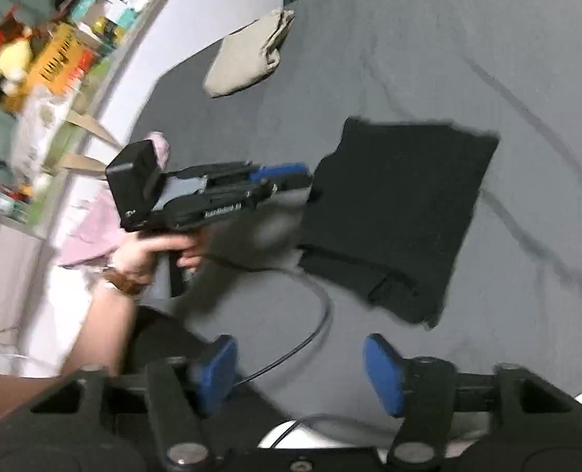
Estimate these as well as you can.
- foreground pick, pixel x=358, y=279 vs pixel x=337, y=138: pixel x=358, y=279
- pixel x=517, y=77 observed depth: 33.0 centimetres
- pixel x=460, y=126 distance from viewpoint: 35.9 centimetres
